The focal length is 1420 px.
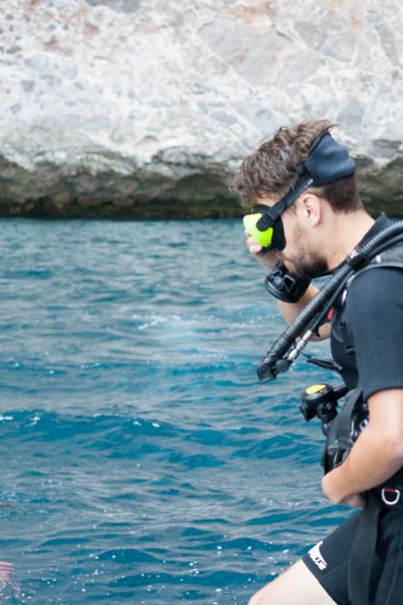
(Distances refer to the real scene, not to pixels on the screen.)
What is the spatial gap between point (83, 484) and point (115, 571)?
1701mm

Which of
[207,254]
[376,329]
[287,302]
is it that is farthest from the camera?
[207,254]

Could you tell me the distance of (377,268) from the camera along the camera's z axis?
323 centimetres

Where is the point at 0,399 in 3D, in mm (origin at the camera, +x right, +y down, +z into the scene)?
(-1526, 741, 10937)

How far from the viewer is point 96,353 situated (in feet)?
40.8

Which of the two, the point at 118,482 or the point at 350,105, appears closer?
the point at 118,482

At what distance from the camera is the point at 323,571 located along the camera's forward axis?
343 cm

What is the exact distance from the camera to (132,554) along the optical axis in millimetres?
7354

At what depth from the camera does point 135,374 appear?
11.7 meters

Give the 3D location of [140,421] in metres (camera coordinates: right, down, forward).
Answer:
(-0.43, 0.85, 10.14)

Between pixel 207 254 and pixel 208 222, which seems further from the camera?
pixel 208 222

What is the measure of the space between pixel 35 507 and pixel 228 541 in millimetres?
1373

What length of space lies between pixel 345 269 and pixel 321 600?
813mm

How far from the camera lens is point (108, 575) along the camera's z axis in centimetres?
708

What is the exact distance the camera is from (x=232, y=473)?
8999 mm

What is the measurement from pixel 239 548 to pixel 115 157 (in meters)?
15.1

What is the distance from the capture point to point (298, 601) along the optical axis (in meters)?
3.45

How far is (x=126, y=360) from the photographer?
1220 cm

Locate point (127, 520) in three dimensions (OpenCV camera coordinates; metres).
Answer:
(-0.42, 1.23, 7.99)

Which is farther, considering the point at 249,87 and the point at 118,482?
the point at 249,87

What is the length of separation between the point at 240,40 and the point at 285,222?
18901 millimetres

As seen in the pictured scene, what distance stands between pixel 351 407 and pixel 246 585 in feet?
12.3

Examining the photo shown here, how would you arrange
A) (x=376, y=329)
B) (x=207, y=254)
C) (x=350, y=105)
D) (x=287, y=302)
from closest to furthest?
1. (x=376, y=329)
2. (x=287, y=302)
3. (x=207, y=254)
4. (x=350, y=105)
